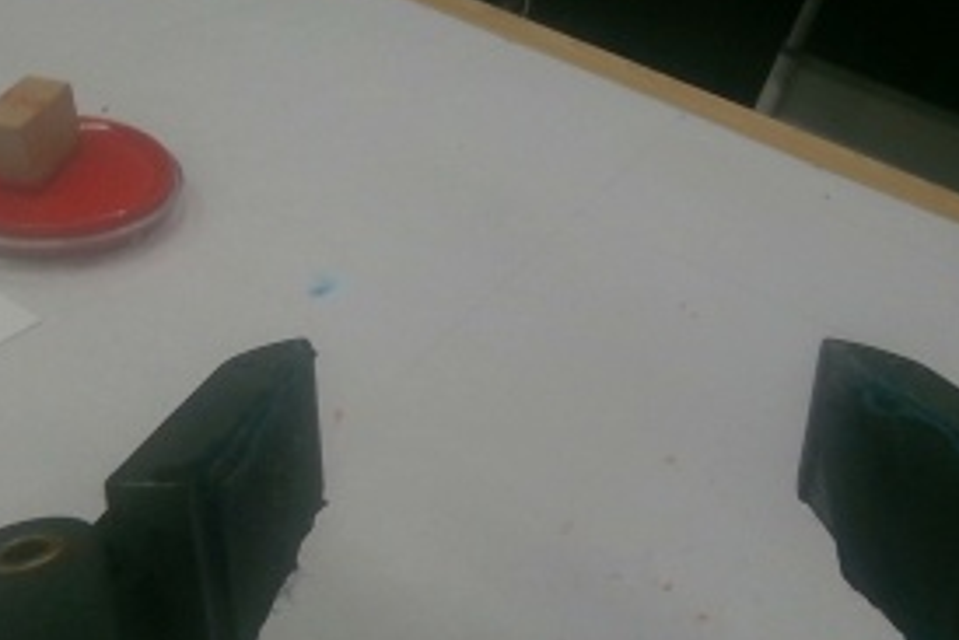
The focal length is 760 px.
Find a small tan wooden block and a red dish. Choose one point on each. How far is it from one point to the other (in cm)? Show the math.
Small tan wooden block: pixel (26, 127), depth ≈ 24.0 cm
Red dish: pixel (103, 201), depth ≈ 25.4 cm
Gap across the image ≈ 2.7 cm
Depth gap = 25.4 − 24.0 = 1.4 cm
Total distance = √(gap across the image² + depth gap²) = √(2.7² + 1.4²) = 3.0 cm
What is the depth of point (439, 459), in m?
0.22
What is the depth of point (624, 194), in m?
0.36
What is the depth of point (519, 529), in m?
0.21
